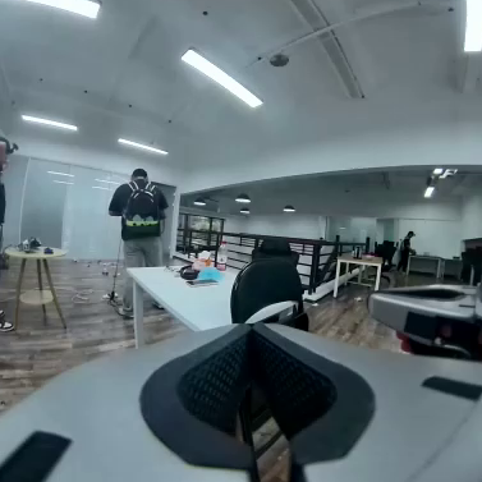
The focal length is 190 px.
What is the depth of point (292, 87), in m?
2.956
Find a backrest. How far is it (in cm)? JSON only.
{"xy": [266, 281], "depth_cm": 74.5}
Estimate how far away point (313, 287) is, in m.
3.241
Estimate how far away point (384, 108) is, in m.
2.444
